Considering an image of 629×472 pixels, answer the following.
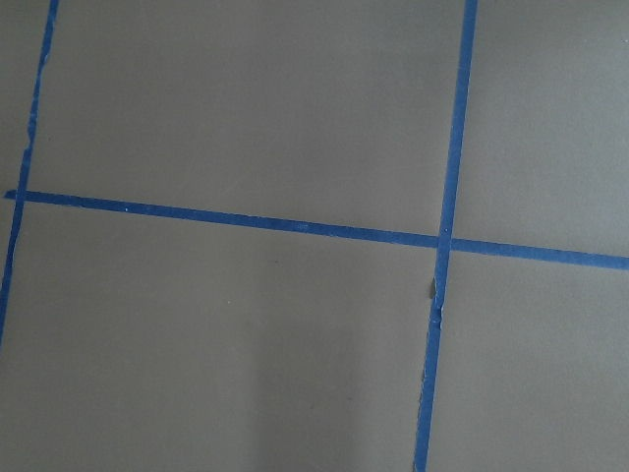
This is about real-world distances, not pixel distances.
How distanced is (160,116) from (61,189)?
0.393ft

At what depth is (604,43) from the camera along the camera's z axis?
37.2 cm

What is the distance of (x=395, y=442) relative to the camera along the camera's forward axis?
0.375m

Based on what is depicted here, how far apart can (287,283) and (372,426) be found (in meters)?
0.138

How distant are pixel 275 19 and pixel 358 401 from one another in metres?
0.346

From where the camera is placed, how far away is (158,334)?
1.348 ft

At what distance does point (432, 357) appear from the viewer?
37.5 cm

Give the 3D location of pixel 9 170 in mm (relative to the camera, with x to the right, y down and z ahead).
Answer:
(-301, -63, 445)

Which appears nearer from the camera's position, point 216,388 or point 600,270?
point 600,270

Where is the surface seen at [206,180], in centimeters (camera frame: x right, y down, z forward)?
(-9.9, -4.9, 41.4)

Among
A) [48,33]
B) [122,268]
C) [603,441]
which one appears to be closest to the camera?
[603,441]

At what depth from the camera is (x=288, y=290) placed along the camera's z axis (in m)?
0.396

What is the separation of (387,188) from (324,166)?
0.058 metres

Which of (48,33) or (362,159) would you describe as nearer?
(362,159)

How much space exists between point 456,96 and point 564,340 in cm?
21.8

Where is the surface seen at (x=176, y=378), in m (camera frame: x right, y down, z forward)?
(-0.124, 0.128, 0.406)

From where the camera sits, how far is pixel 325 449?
38.2cm

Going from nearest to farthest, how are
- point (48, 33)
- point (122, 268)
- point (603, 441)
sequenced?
point (603, 441)
point (122, 268)
point (48, 33)

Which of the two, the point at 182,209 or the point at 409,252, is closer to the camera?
the point at 409,252

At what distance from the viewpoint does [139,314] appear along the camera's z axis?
415mm

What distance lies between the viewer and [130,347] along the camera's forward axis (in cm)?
41.4

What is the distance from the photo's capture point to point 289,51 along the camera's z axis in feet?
1.350

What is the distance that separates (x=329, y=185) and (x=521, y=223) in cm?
16.2
